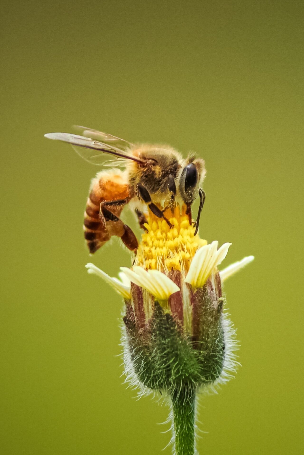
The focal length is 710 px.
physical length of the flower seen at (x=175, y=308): 0.013 m.
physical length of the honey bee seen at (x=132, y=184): 0.014 m.
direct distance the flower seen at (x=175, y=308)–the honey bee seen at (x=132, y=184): 0.014 m.
